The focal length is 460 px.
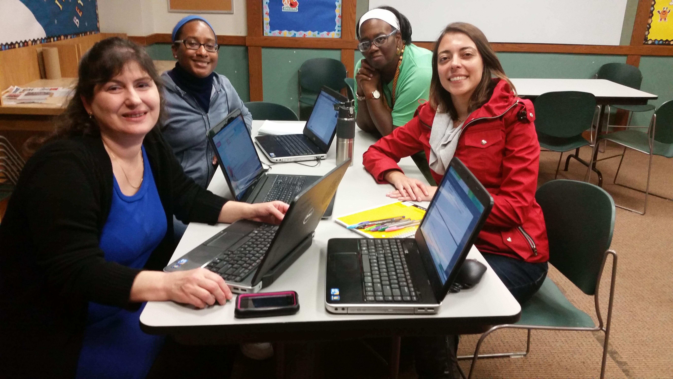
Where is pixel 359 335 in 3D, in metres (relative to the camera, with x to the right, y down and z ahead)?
(0.05, 0.32, 1.01)

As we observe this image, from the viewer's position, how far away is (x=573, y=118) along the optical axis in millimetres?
3275

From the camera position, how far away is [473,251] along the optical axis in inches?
50.8

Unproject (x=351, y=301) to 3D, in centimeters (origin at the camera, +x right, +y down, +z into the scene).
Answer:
(3, 24, 100)

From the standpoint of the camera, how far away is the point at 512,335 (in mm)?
2113

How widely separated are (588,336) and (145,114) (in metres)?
2.08

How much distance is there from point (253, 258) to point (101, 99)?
0.58 meters

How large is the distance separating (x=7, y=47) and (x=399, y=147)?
89.3 inches

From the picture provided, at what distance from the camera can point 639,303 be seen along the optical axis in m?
2.37

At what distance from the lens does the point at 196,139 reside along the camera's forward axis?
6.53ft

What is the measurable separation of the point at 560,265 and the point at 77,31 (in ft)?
11.7

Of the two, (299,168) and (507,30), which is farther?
(507,30)

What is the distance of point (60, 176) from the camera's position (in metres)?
1.06

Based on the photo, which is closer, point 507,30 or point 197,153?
point 197,153

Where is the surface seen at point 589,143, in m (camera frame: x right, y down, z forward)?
(1.89, -0.34, 3.45)

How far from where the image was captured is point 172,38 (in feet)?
6.82

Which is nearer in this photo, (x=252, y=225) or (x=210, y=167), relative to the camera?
(x=252, y=225)

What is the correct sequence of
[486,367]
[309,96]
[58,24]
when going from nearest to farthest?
1. [486,367]
2. [58,24]
3. [309,96]

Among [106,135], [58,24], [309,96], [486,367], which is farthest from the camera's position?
[309,96]

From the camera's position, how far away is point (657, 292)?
246 centimetres

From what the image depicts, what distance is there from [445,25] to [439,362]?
3.91m

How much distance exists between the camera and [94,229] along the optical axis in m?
1.09

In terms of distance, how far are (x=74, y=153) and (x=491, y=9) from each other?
447cm
